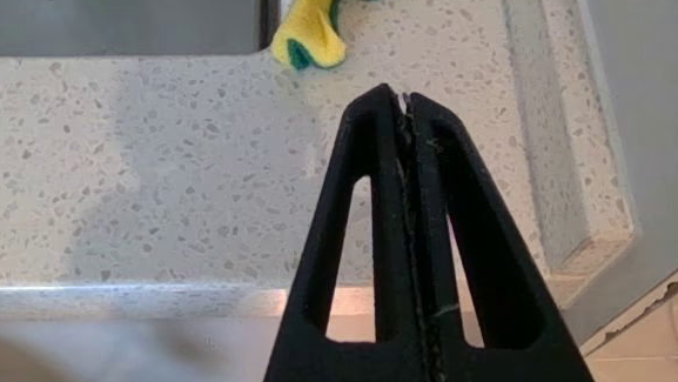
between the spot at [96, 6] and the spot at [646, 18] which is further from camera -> the spot at [96, 6]
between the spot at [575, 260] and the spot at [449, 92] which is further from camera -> the spot at [449, 92]
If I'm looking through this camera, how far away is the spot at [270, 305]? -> 30.4 centimeters
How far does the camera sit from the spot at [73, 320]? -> 31.3 centimeters
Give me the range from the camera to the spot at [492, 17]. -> 34.7 centimeters
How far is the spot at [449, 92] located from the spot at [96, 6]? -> 38.3 centimeters
